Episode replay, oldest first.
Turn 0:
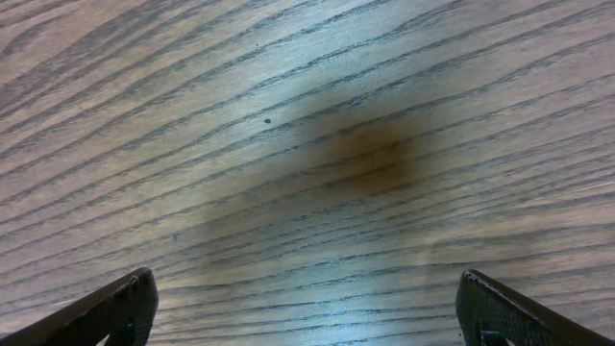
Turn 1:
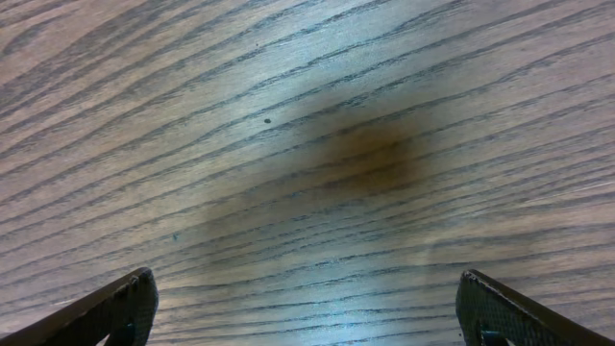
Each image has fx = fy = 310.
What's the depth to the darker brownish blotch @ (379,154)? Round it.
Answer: 5 inches.
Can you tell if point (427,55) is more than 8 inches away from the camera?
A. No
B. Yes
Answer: A
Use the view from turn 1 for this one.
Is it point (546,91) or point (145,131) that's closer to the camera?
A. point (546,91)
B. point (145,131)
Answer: A
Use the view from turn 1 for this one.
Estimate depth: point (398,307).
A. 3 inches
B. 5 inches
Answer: B
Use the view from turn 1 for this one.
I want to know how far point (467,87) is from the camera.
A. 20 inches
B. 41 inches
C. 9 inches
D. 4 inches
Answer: D
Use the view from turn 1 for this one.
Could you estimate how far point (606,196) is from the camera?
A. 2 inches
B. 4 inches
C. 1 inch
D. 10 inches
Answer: B
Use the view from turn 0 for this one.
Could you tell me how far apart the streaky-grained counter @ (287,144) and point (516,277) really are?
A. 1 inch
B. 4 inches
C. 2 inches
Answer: B
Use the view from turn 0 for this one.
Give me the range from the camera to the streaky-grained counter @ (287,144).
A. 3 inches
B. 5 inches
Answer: B
